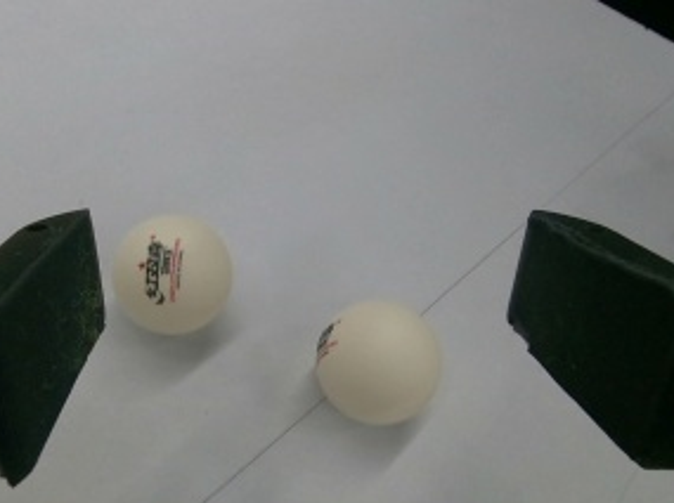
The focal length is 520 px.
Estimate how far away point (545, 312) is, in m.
0.091
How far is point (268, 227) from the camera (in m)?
0.219
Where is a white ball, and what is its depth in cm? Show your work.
Position in the image: (171, 272)
Endpoints: (112, 275), (230, 275)
Span in pixels = 230 - 112 = 118 px
True span ≈ 3.7 cm
Distance from the camera = focal length × true span / span in pixels = 520 × 3.7 / 118 = 16.3 cm
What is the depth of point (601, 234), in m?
0.085
